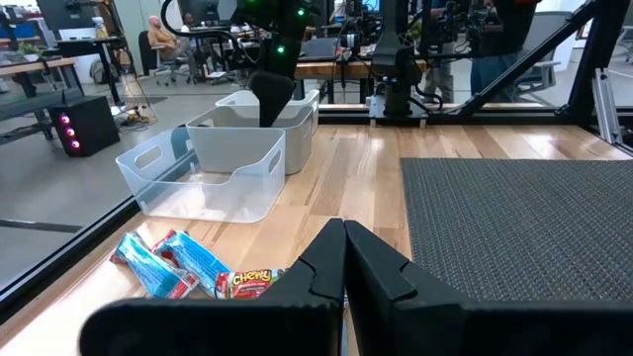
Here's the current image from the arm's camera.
distance from camera to the point at (x=32, y=151)?
a: 3124 mm
b: 1749 mm
c: 979 mm
a

Which is closer to where the photo was taken from, the point at (x=167, y=59) or the point at (x=235, y=218)?
a: the point at (x=235, y=218)
b: the point at (x=167, y=59)
a

Camera-to-point at (x=347, y=322) range?
a: 415 mm
b: 262 mm
b

Camera distance of the point at (x=119, y=148)?
a: 3013 mm
b: 6197 mm
a

What's the camera's distance to the point at (x=451, y=259)?
a: 134 mm
b: 322 mm
c: 499 mm
d: 208 mm
b

How much distance separates the camera from the point at (x=448, y=272)?
a: 307 mm
b: 437 mm
a

